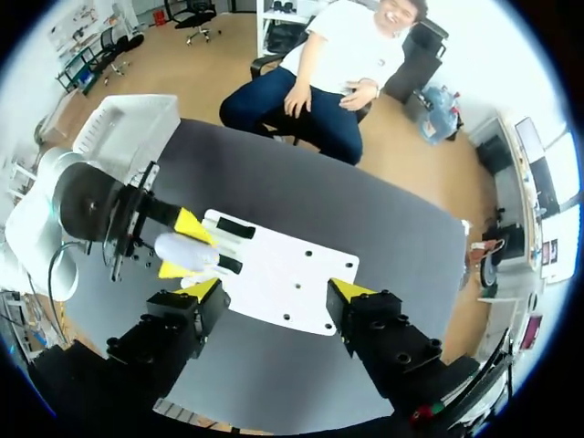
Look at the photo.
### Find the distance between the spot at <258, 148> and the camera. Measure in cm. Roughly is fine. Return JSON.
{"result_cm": 39}

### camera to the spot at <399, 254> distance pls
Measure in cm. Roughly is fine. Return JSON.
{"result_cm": 35}

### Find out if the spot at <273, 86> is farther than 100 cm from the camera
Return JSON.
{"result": false}

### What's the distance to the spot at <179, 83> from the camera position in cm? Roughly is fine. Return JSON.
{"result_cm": 134}

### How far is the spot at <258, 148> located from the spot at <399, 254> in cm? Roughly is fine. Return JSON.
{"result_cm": 37}

